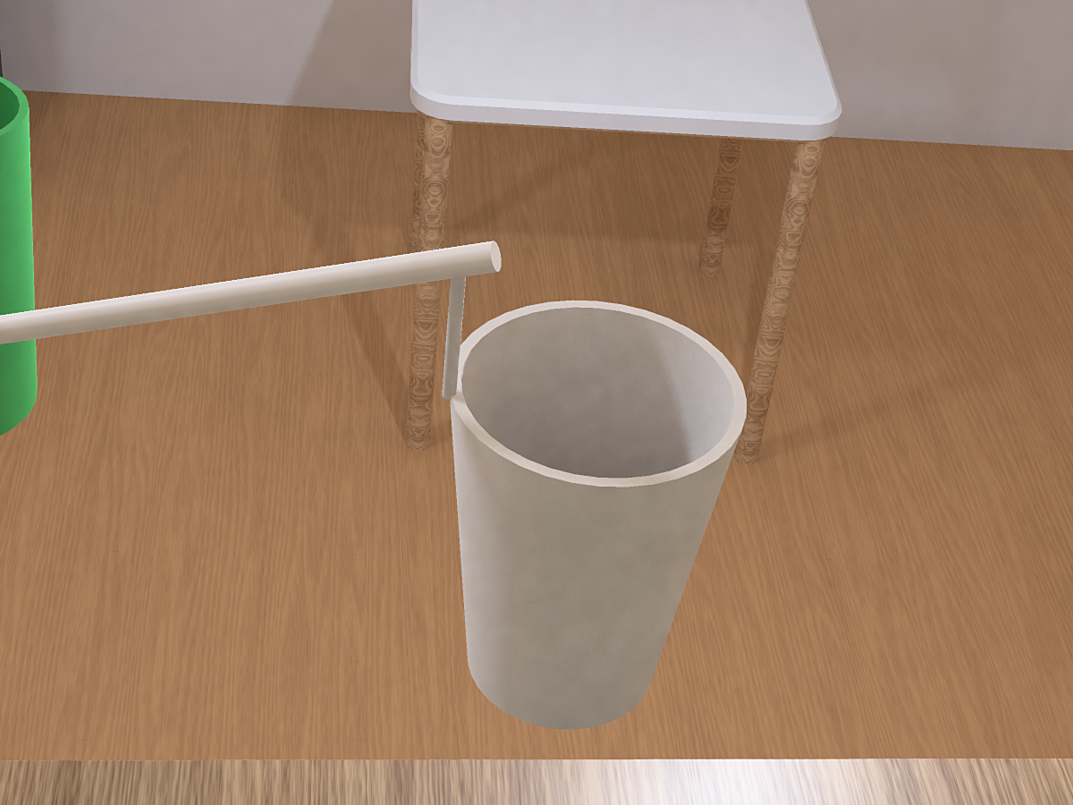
Q1. Could you estimate how far pixel (39, 326) is from the camera? Report lengths in metres. Digits only.
A1. 0.45

Q2. is the cup @ (575, 541) closer than 0.3 m to the camera
A2. no

Q3. Depth estimate for pixel (502, 254), please. Report lengths in metres. Digits only.
A3. 2.50

Q4. Let me know whether pixel (444, 26) is farther from the camera than 1 m.
A4. yes

Q5. i need the depth for pixel (460, 463)
Report lengths in metres. Digits only.
A5. 0.45

Q6. From this vantage point, how far off is pixel (950, 247)? Report lengths in metres. Digits only.
A6. 2.61

